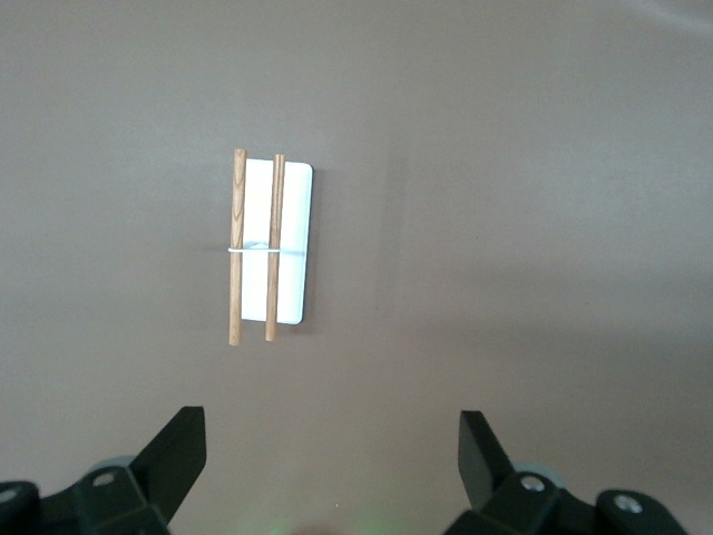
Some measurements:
The camera's distance to the point at x=431, y=320 comes out to 65 cm.
The camera's distance to the point at x=593, y=22 comes out to 59 cm.
The camera's distance to the point at x=199, y=229 comes out to 65 cm.
The camera's distance to the point at x=354, y=215 comes out to 64 cm.
The camera's distance to the point at x=97, y=112 comes out to 63 cm.
The camera's distance to the point at x=480, y=233 comes out to 63 cm.
The point at x=514, y=245 lies at roughly 63 cm from the camera.
